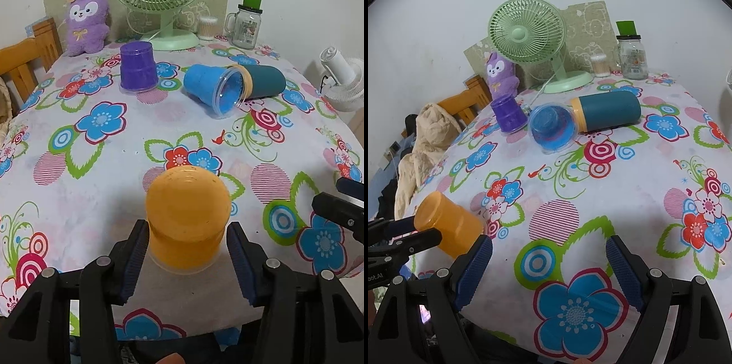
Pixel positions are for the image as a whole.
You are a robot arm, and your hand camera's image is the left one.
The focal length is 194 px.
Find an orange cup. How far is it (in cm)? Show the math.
Location: (188, 216)
Edge pixels: (149, 224), (229, 214)
Size in the image = sqrt((229 - 149)^2 + (224 - 214)^2) = 81 px
True size: about 5.0 cm
Distance from the camera = focal length * true size / size in the image = 194 * 5.0 / 81 = 12.0 cm
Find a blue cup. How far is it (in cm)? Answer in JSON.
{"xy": [212, 88], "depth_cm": 23.9}
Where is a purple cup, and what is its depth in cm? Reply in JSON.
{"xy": [138, 66], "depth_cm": 26.6}
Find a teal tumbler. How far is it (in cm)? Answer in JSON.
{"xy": [263, 82], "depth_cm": 28.1}
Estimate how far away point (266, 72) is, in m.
0.286
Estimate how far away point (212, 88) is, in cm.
23.9
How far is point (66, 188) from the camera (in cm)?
20.2
